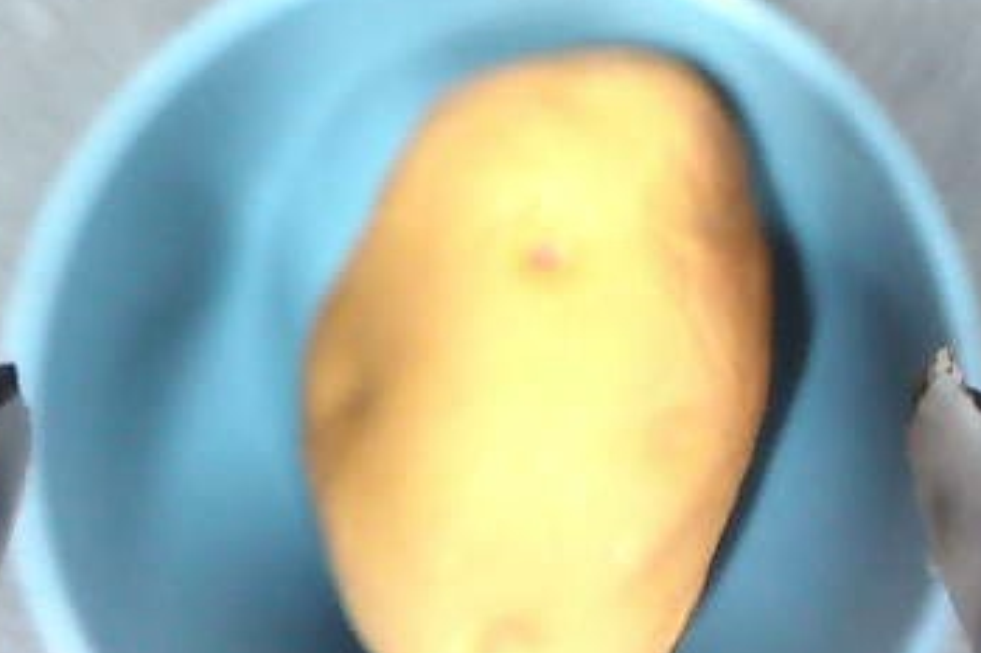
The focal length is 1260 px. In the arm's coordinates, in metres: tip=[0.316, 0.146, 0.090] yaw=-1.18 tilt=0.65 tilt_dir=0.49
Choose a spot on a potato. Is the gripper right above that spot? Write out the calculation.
Potato: pixel (539, 374)
Spot straight below the gripper: (484, 414)
Offset right in the image ≈ 0.007 m
Offset up in the image ≈ 0.005 m
Image right, in the arm's axes = (cos(yaw), sin(yaw)) = (cos(-1.18), sin(-1.18)) = (0.381, -0.925)
Image up, in the arm's axes = (-sin(yaw), cos(yaw)) = (0.925, 0.381)
Move = offset right * image right + offset up * image up = 0.007 * (0.381, -0.925) + 0.005 * (0.925, 0.381) = (0.007, -0.005) m
New position = tip + move = (0.316, 0.146) + (0.007, -0.005) = (0.323, 0.141) m
Length of the move = sqrt(0.007^2 + (-0.005)^2) = 0.009 m
Lined up (within 0.02 m)? 0.009 < 0.02, so yes
